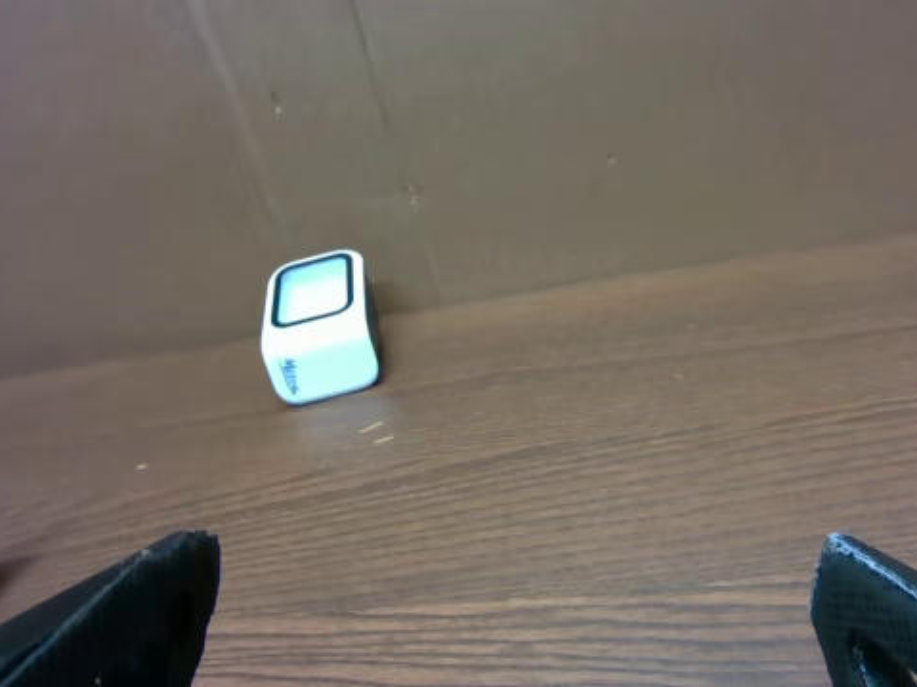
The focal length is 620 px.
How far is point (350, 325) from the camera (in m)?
0.503
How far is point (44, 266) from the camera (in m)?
0.680
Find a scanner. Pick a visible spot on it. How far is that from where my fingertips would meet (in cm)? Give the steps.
Where the fingertips would meet: at (509, 568), depth: about 9.5 cm
Scanner: at (319, 329), depth: about 50.2 cm
Ahead = object depth - fingertip depth = 50.2 - 9.5 = 40.7 cm
Right of the fingertips: about -15.4 cm
Down from the fingertips: about -4.5 cm
Straight-line distance = sqrt(ahead^2 + right^2 + down^2) = sqrt(40.7^2 + (-15.4)^2 + (-4.5)^2) = 43.7 cm
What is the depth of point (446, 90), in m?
0.549
